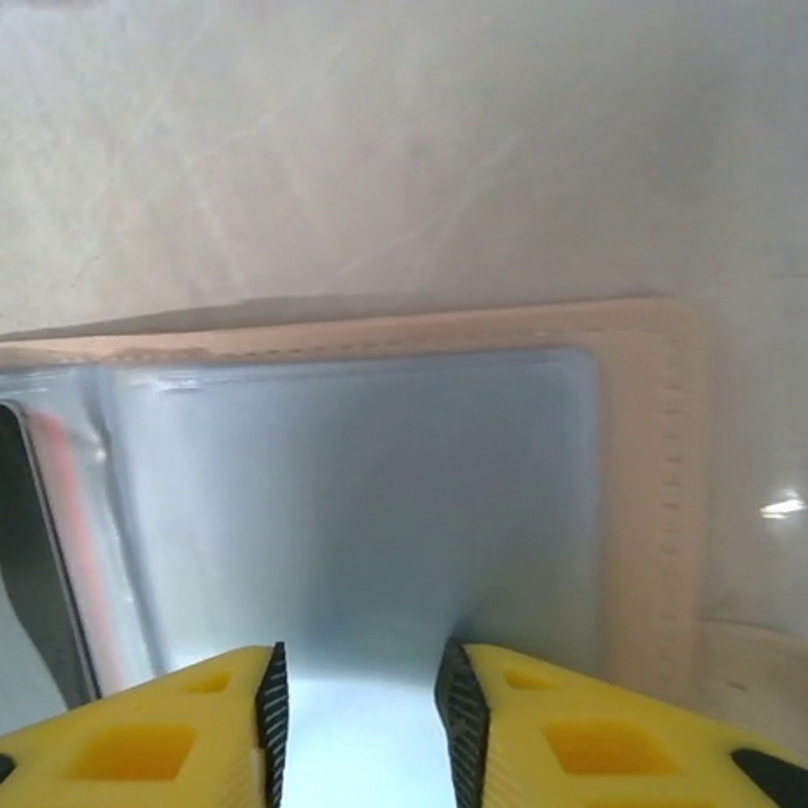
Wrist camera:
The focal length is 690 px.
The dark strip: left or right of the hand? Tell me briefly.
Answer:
For the dark strip, it's left.
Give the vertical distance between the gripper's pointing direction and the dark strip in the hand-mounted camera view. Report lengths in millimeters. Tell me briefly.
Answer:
Go 4 millimetres up.
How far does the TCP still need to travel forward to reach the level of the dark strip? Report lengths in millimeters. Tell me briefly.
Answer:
About 24 millimetres.
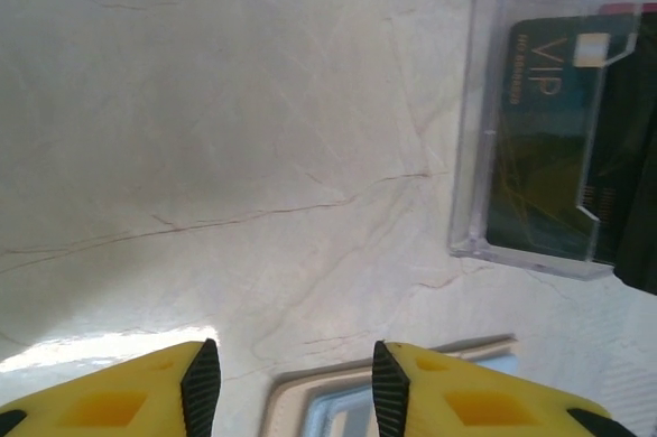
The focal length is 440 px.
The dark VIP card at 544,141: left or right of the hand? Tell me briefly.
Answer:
For the dark VIP card at 544,141, it's right.
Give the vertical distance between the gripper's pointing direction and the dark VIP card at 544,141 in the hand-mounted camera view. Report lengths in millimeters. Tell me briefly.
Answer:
Go 20 millimetres up.
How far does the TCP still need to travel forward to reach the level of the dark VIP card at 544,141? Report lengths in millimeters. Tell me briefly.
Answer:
About 87 millimetres.
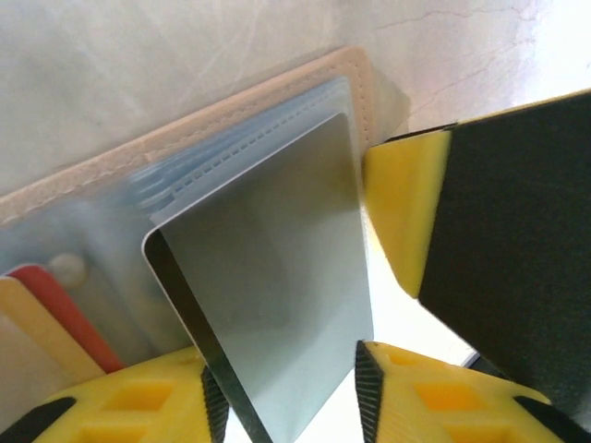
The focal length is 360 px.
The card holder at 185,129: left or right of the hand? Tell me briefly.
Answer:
For the card holder at 185,129, it's left.
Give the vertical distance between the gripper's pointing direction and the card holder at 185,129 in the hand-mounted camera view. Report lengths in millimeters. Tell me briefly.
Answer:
Go 58 millimetres up.
